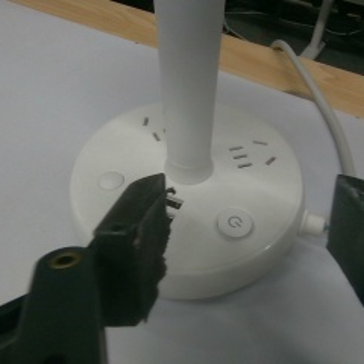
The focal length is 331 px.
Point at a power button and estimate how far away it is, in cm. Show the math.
Position in the image: (234, 222)
Opposite edges: (218, 218), (251, 229)
Size in pixels = √((251 − 218)² + (229 − 218)²) = 35 px
True size ≈ 1.5 cm
Depth = focal length × true size / size in pixels = 331 × 1.5 / 35 = 14.2 cm
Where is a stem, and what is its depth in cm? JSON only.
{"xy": [188, 75], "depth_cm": 11.8}
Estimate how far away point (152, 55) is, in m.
0.289
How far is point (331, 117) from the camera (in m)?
0.241
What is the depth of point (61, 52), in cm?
28.2
